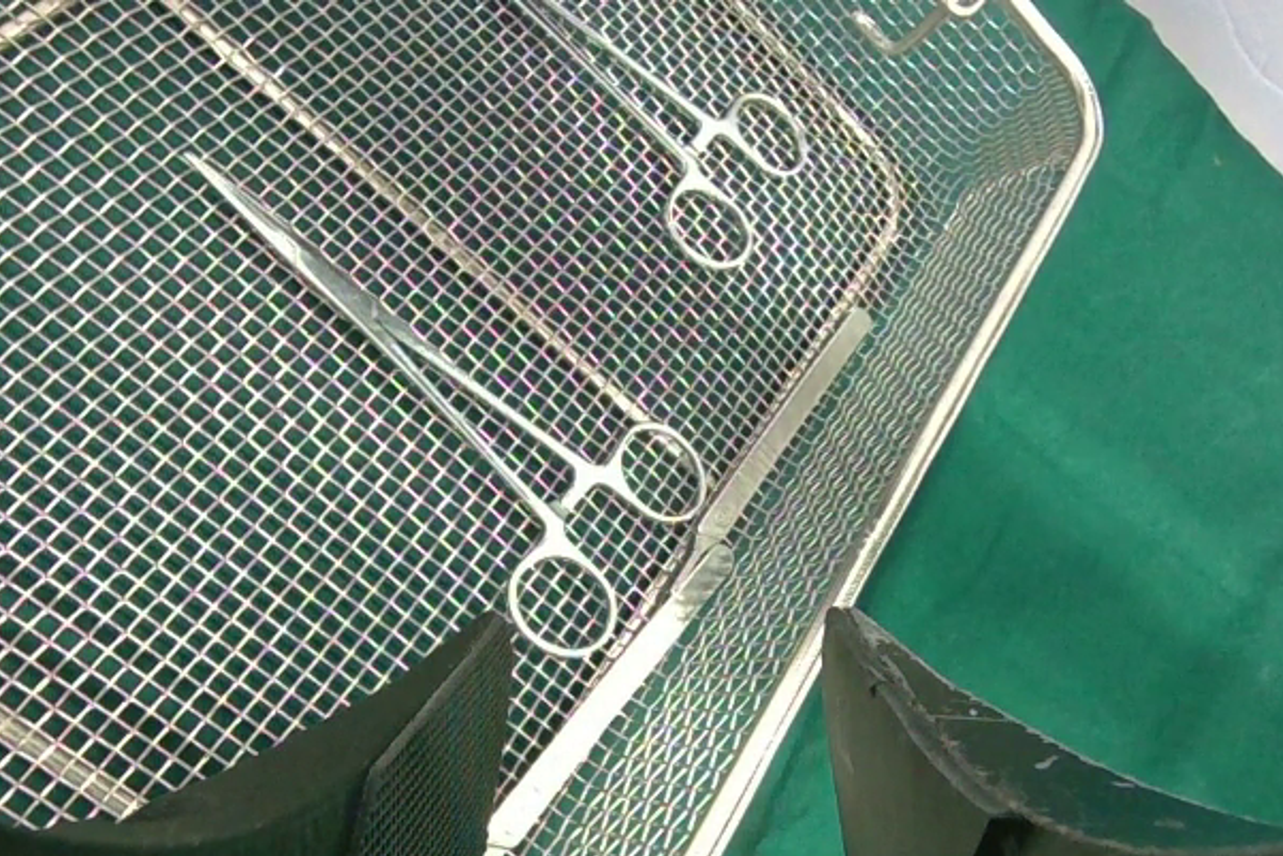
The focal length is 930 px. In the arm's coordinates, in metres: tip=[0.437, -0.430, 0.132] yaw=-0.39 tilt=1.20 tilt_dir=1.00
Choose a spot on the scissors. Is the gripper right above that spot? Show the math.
Scissors: at (566, 630)
Where the gripper would land: (502, 689)
Error right in the picture ~ 0.016 m
Error up in the picture ~ 0.016 m
Picture right, in the arm's axes = (cos(yaw), sin(yaw)) = (cos(-0.39), sin(-0.39)) = (0.925, -0.380)
Picture up, in the arm's axes = (-sin(yaw), cos(yaw)) = (0.380, 0.925)
Move = error right * picture right + error up * picture up = 0.016 * (0.925, -0.380) + 0.016 * (0.380, 0.925) = (0.021, 0.009) m
Goal = tip + move = (0.437, -0.430) + (0.021, 0.009) = (0.458, -0.421) m
Length of the move = sqrt(0.021**2 + 0.009**2) = 0.023 m
Lined up (within 0.02 m)? 0.023 >= 0.02, so no
